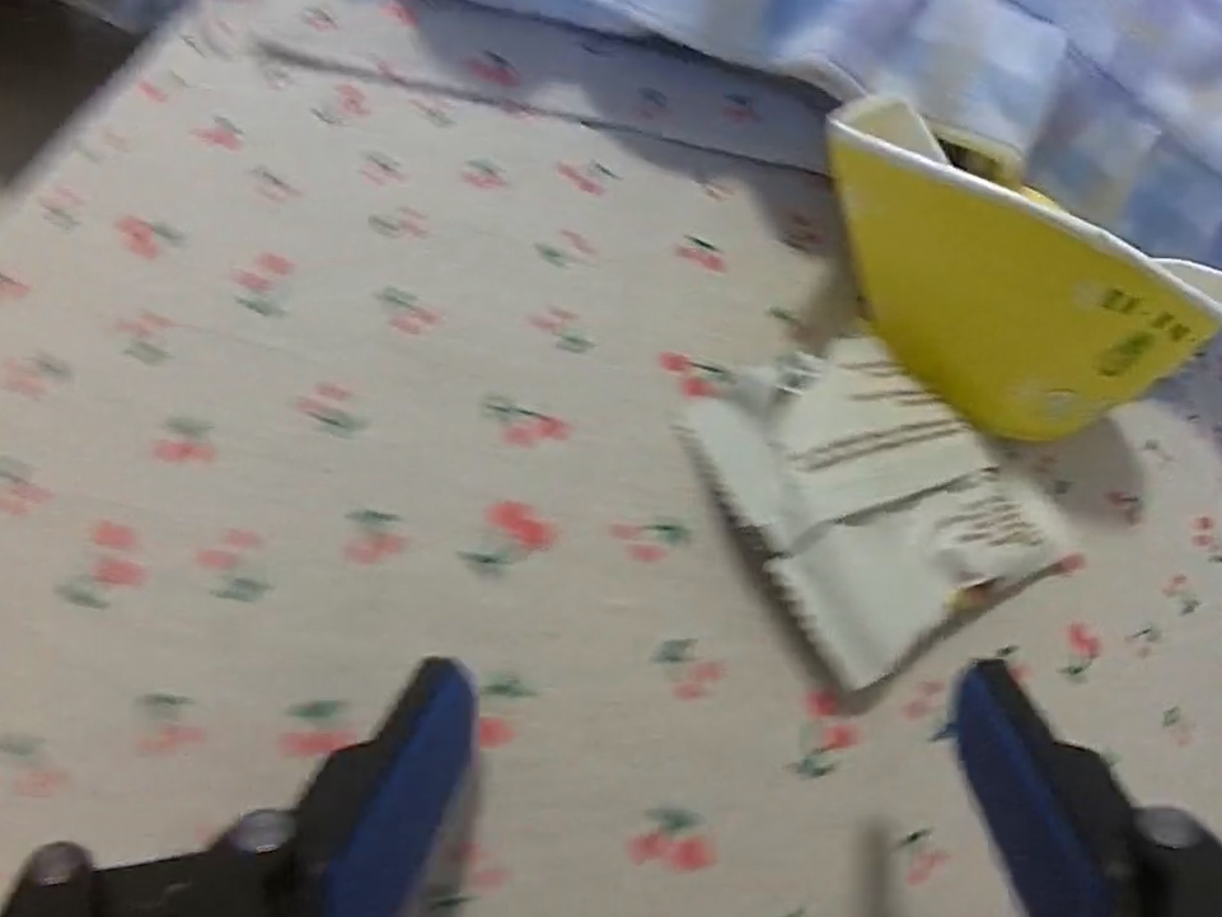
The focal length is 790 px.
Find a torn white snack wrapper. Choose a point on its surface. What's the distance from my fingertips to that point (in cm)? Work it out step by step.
Where the fingertips would meet: at (711, 677), depth ≈ 13.1 cm
Torn white snack wrapper: at (888, 524), depth ≈ 17.3 cm
Ahead = object depth - fingertip depth = 17.3 - 13.1 = 4.2 cm
Right of the fingertips ≈ 4.0 cm
Down from the fingertips ≈ -2.3 cm
Total distance = √(ahead² + right² + down²) = √(4.2² + 4.0² + (-2.3)²) = 6.2 cm
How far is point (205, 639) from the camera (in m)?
0.121
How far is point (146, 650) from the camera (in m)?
0.115
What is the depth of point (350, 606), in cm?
13.6
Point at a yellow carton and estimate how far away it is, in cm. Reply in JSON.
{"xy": [1030, 317], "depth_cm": 18.3}
